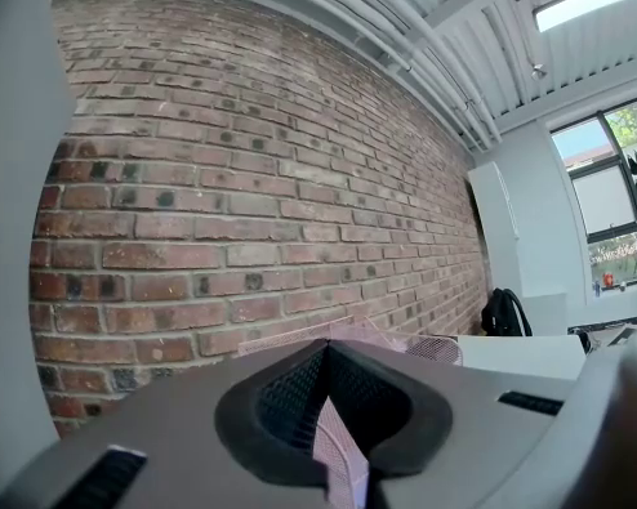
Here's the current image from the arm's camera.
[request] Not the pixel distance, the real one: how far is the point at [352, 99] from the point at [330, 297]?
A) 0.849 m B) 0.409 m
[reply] A)
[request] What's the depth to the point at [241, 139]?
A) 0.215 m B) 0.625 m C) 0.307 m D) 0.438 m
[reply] D)
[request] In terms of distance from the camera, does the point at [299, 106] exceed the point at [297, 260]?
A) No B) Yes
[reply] B)
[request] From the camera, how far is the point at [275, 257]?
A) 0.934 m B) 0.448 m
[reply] B)
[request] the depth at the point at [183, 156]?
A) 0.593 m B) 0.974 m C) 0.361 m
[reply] C)
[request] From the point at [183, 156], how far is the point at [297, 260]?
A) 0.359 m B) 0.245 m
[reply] A)
